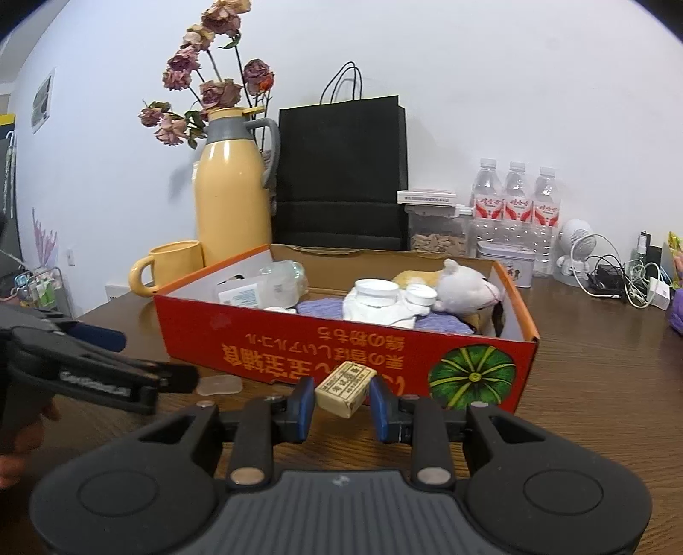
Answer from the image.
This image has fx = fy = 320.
estimated depth of the surface at x=200, y=283: 13.0 in
greater camera distance (the surface at x=357, y=397, the surface at x=508, y=332): the surface at x=508, y=332
the surface at x=581, y=299 or the plush toy @ x=462, y=290 farther away: the surface at x=581, y=299
further back: the surface at x=118, y=185 or the surface at x=82, y=224: the surface at x=82, y=224
Euclidean distance the red cardboard box @ x=298, y=346 to the plush toy @ x=462, y=290: 6.1 in
the small tan wrapped block @ x=345, y=389 distance from viewpoint: 5.6 in
Distance (the small tan wrapped block @ x=345, y=389, the surface at x=581, y=299): 20.2 in
